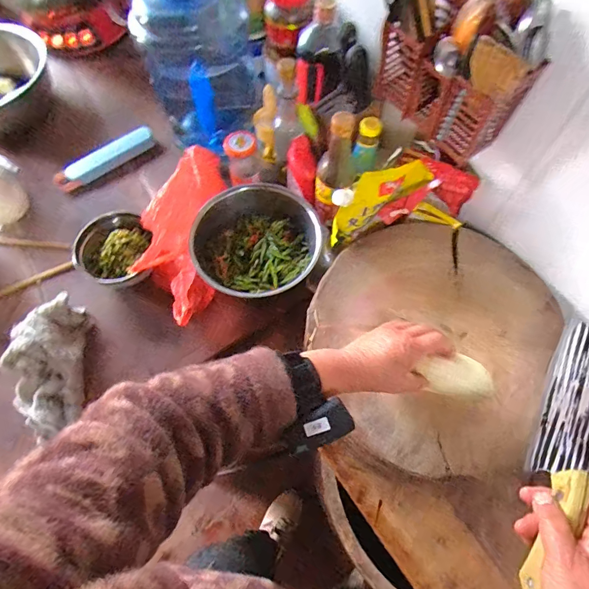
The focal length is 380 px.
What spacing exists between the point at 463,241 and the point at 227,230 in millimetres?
408

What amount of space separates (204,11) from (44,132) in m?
0.524

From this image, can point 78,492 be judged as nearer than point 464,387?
Yes

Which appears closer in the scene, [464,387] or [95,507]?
[95,507]

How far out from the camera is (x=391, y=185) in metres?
0.523

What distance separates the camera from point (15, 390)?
58.9 centimetres

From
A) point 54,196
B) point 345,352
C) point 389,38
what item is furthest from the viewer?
point 54,196

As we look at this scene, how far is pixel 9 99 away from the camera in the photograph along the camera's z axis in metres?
0.787

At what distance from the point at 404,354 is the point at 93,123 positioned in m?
0.991

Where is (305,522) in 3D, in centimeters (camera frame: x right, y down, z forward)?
(3.5, 73.1, 121.3)

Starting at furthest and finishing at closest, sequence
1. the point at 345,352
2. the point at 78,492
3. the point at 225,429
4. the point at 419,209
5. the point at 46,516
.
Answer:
the point at 419,209 → the point at 345,352 → the point at 225,429 → the point at 78,492 → the point at 46,516

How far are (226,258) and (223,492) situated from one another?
0.817m

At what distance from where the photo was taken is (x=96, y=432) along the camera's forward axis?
10.35 inches

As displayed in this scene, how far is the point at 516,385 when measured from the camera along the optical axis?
514 mm

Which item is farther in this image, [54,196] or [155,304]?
[54,196]

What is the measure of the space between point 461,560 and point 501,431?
0.626 ft

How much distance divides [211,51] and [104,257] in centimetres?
39.4

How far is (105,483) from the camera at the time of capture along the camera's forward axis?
9.06 inches

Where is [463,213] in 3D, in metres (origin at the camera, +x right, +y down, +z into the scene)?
(0.280, -0.134, 0.625)

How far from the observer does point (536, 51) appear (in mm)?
396

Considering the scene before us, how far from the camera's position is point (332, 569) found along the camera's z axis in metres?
1.145

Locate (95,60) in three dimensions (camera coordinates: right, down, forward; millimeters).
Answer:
(-510, -599, 966)

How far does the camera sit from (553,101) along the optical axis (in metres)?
0.437
